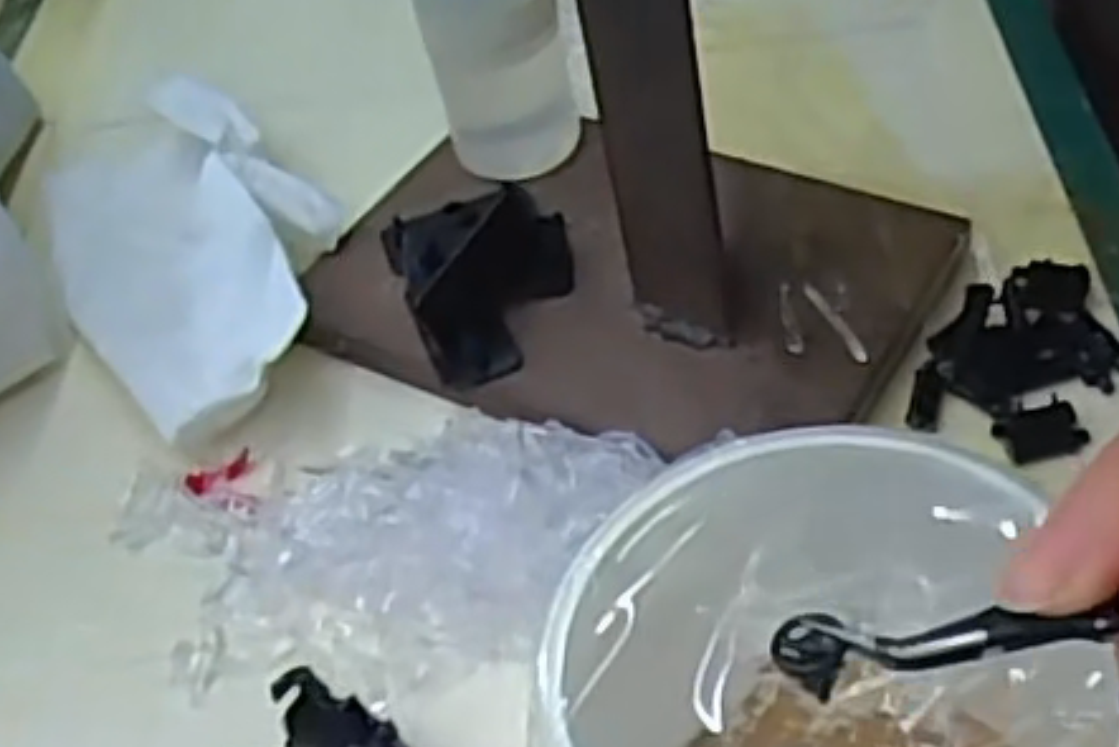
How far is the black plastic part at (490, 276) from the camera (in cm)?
36.0
